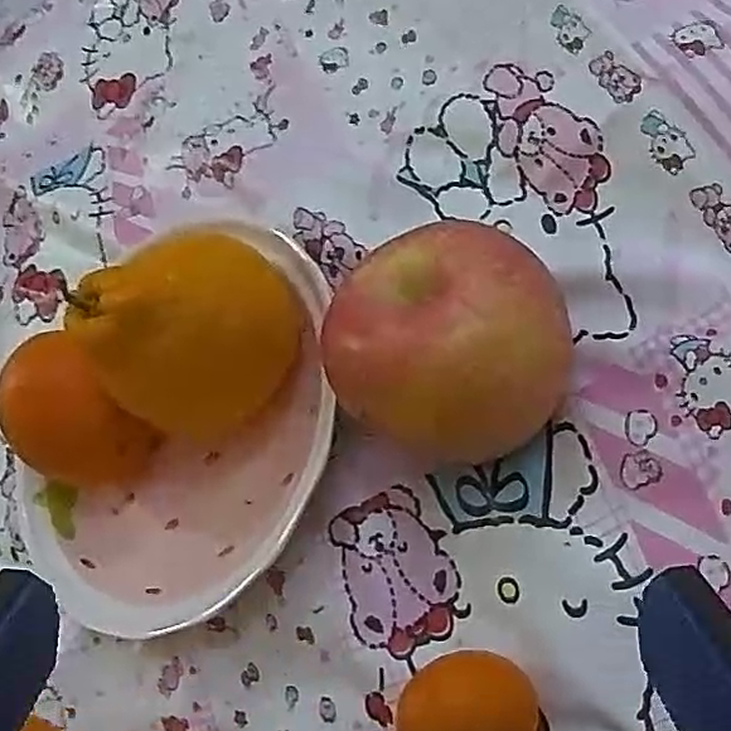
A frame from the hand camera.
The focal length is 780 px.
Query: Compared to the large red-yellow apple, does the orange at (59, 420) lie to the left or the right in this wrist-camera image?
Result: Left
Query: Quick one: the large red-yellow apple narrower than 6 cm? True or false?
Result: False
